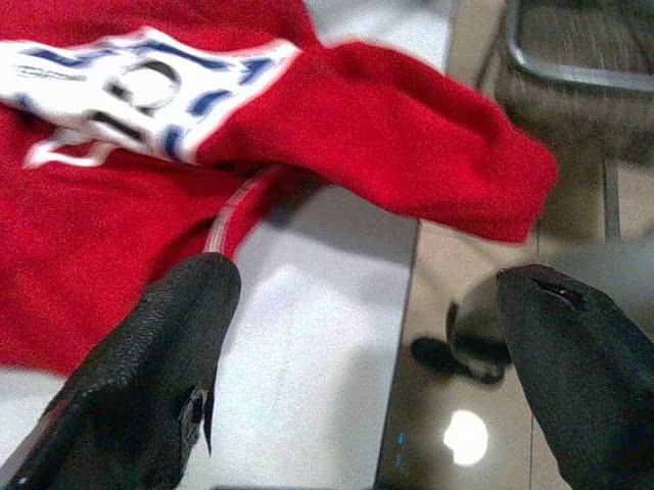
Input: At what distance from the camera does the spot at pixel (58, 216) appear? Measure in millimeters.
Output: Around 183 mm.
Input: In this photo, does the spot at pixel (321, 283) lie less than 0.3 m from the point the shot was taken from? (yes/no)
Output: Yes.
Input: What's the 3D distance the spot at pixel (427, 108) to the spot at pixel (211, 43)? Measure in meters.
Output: ~0.114 m
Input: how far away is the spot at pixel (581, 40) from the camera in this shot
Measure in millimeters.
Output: About 663 mm.
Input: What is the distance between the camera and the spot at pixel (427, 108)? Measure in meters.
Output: 0.176 m.
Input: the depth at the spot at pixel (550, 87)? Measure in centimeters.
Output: Roughly 63.1 cm.
